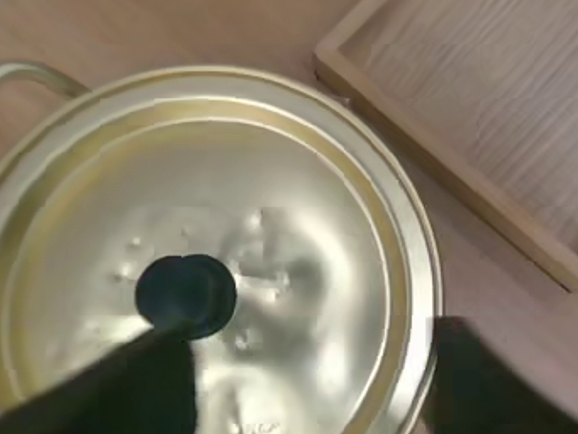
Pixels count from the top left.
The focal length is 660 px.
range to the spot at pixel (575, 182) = 31.0 centimetres
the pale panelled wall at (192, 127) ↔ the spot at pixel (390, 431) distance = not visible
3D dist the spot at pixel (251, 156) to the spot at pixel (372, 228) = 5.6 centimetres
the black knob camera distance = 23.5 centimetres
